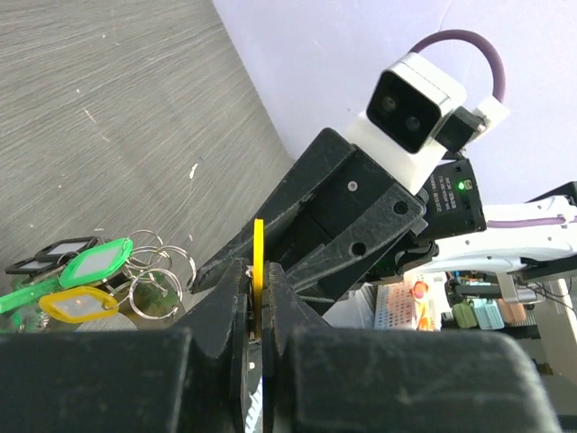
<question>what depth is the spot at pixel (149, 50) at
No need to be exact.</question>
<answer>18 inches.</answer>
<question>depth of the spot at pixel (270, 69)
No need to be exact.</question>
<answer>27 inches.</answer>
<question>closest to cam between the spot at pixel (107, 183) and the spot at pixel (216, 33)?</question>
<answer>The spot at pixel (107, 183).</answer>
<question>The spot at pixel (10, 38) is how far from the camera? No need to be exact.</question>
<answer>12 inches.</answer>
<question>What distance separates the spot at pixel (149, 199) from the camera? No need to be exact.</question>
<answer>16 inches.</answer>
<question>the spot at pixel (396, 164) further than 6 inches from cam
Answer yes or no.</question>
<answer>Yes.</answer>
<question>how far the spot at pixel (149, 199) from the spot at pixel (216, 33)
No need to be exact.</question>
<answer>14 inches.</answer>
